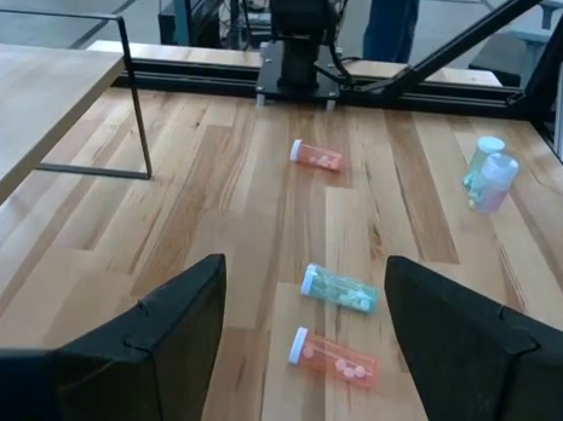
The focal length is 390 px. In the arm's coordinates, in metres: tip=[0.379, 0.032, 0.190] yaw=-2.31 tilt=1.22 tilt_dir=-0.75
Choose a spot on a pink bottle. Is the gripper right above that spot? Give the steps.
Pink bottle: pixel (316, 353)
Spot straight below the gripper: below the image
Gap right in the image ≈ 0.025 m
Gap up in the image ≈ 0.087 m
Image right, in the arm's axes = (cos(yaw), sin(yaw)) = (cos(-2.31), sin(-2.31)) = (-0.674, -0.739)
Image up, in the arm's axes = (-sin(yaw), cos(yaw)) = (0.739, -0.674)
Move = gap right * image right + gap up * image up = 0.025 * (-0.674, -0.739) + 0.087 * (0.739, -0.674) = (0.047, -0.077) m
Goal = tip + move = (0.379, 0.032) + (0.047, -0.077) = (0.426, -0.045) m
Length of the move = sqrt(0.047^2 + (-0.077)^2) = 0.090 m
Lined up (within 0.02 m)? 0.090 >= 0.02, so no
